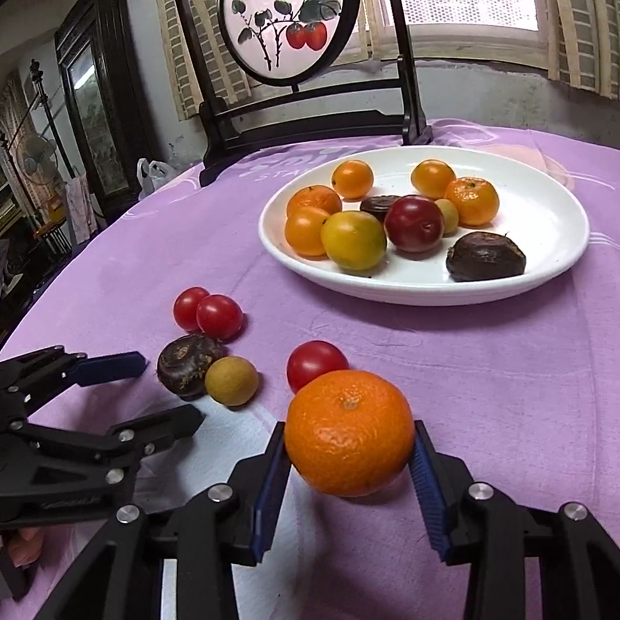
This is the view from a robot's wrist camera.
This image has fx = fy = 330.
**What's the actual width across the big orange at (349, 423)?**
1.7 inches

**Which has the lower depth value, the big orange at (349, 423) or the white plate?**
The big orange

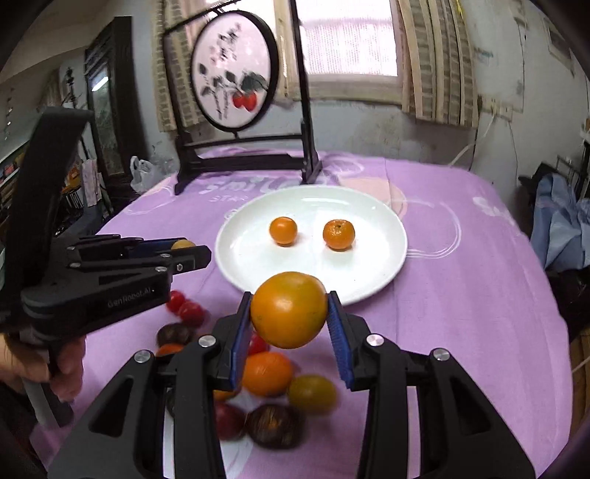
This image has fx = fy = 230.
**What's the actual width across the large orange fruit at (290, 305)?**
1.4 inches

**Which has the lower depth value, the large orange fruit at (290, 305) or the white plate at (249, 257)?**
The large orange fruit

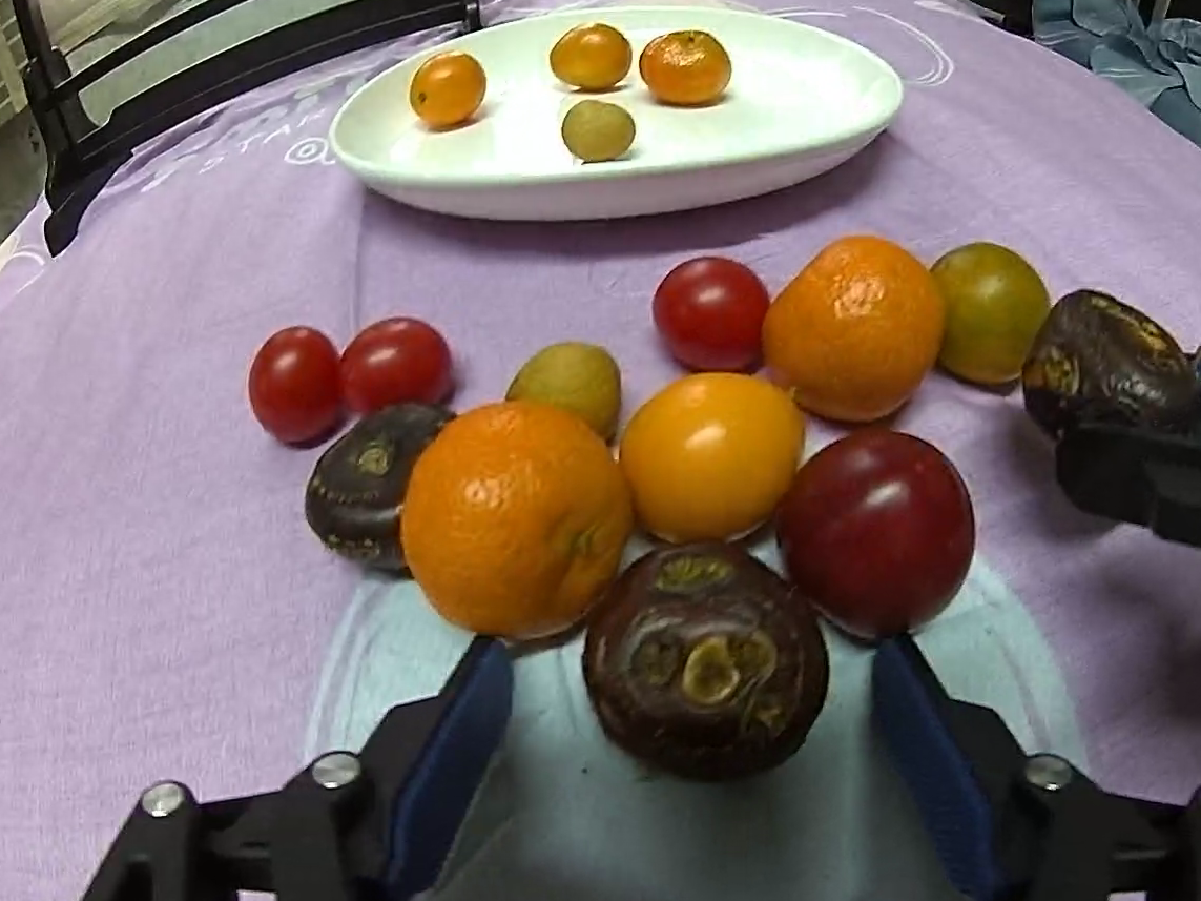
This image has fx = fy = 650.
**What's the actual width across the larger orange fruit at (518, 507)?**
1.5 inches

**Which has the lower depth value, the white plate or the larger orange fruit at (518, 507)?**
The larger orange fruit

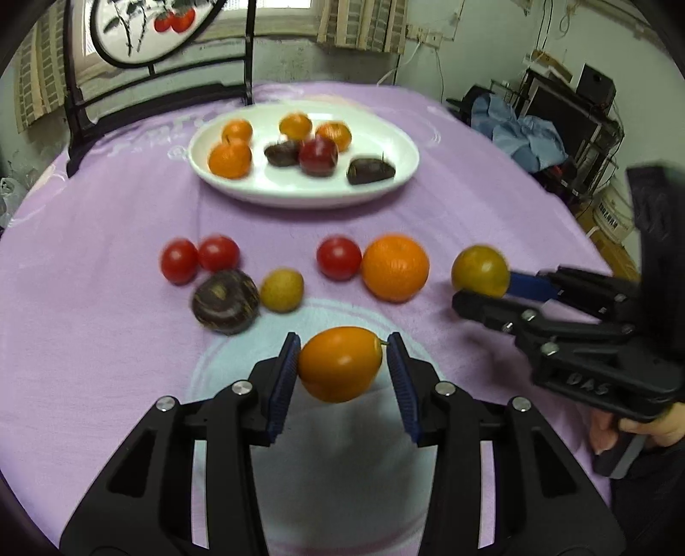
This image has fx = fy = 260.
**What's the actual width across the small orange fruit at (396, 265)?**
1.6 inches

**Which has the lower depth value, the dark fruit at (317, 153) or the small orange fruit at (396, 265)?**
The small orange fruit

